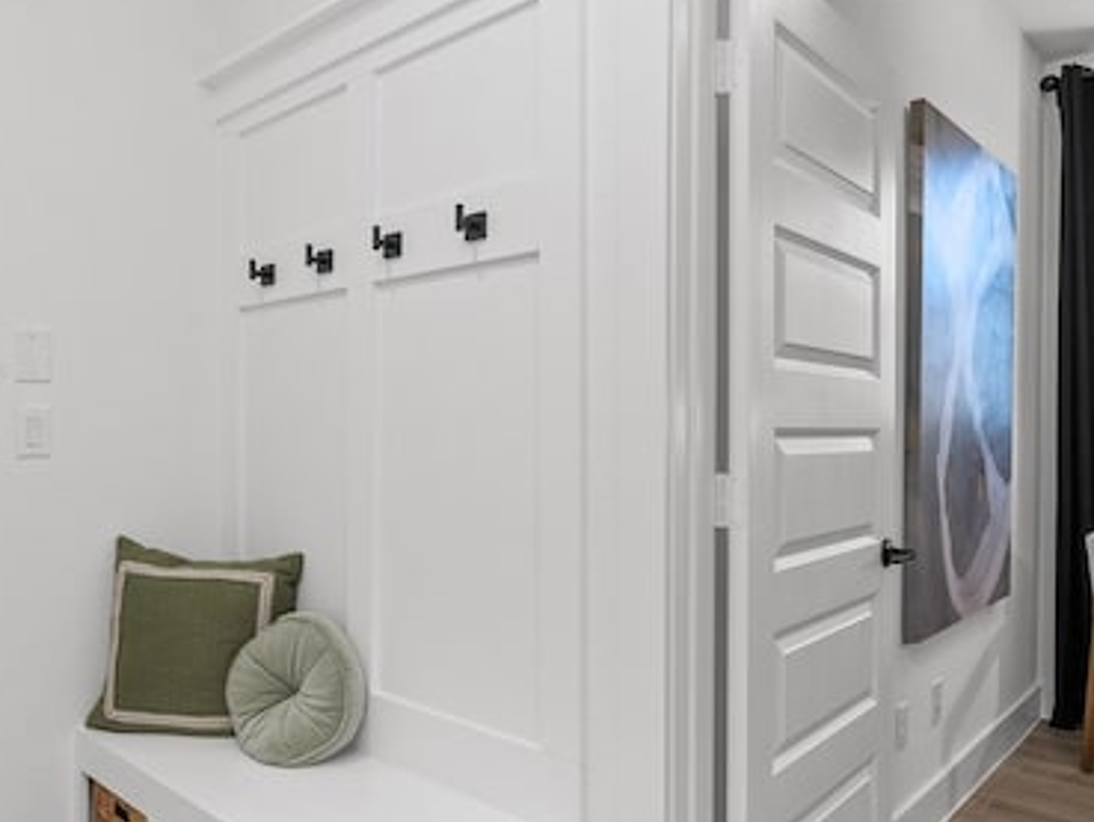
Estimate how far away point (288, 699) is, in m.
2.004
